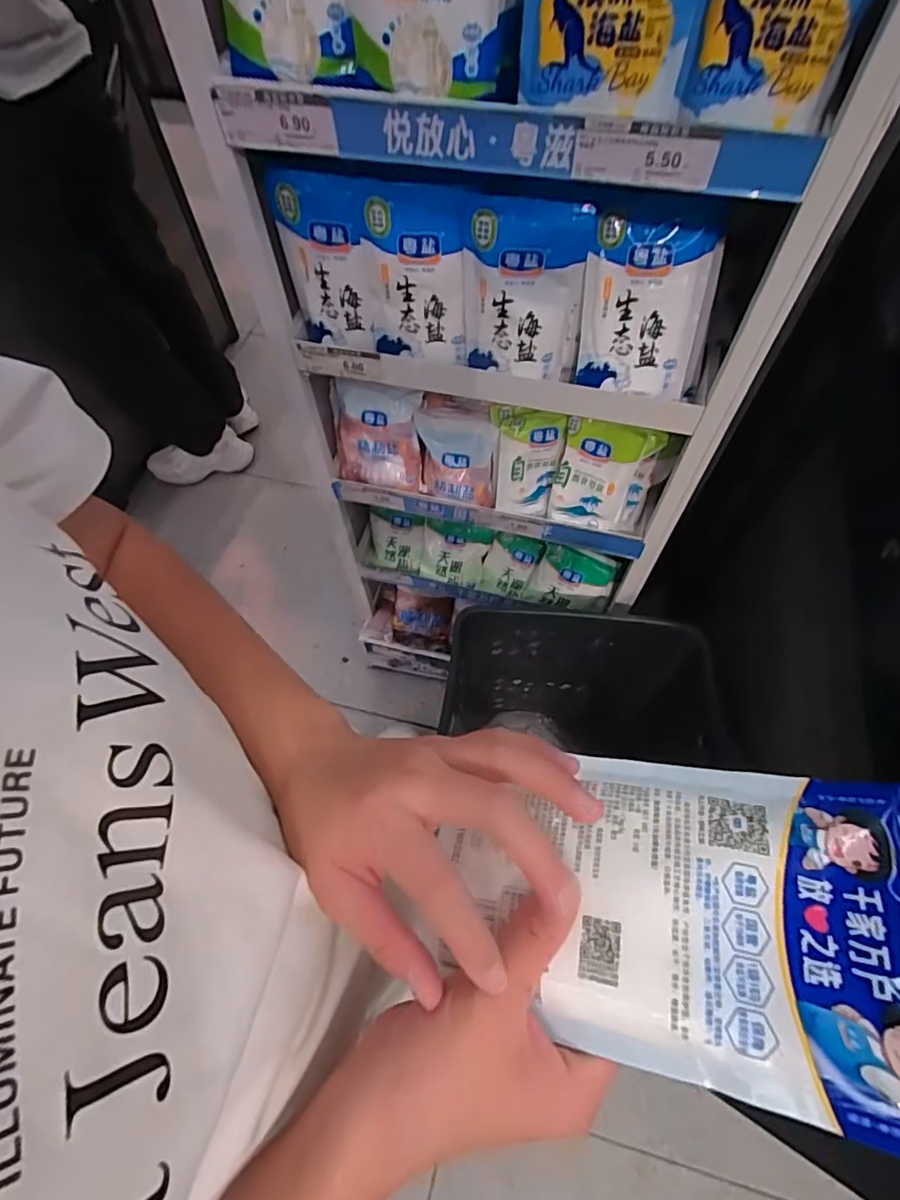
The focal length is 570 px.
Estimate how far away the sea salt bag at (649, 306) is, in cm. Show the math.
Endpoints: (676, 216), (652, 396)
Real size ≈ 18.5 cm
Apparent size = √((676 − 652)² + (396 − 216)²) = 182 px
Depth = focal length × real size ÷ apparent size = 570 × 18.5 ÷ 182 = 57.9 cm
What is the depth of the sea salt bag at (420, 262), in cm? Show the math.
Endpoints: (414, 183), (413, 357)
Real size ≈ 17.9 cm
Apparent size = √((414 − 413)² + (357 − 183)²) = 174 px
Depth = focal length × real size ÷ apparent size = 570 × 17.9 ÷ 174 = 58.6 cm
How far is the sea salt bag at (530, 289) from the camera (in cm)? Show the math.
Endpoints: (530, 198), (530, 378)
Real size ≈ 18.2 cm
Apparent size = 378 − 198 = 180 px
Depth = focal length × real size ÷ apparent size = 570 × 18.2 ÷ 180 = 57.6 cm
